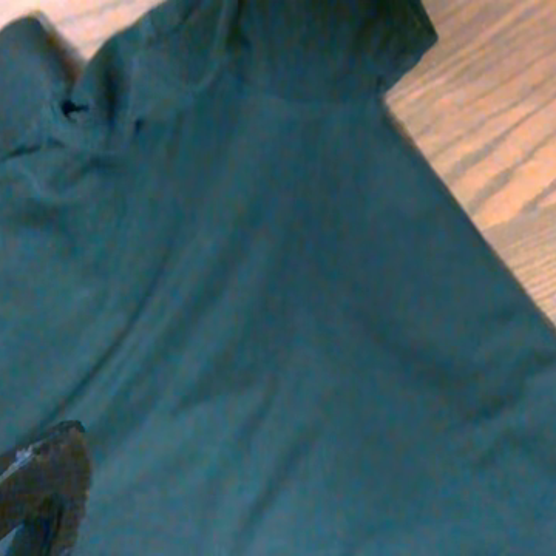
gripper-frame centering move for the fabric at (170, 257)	106 mm left and 53 mm down
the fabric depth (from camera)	325 mm
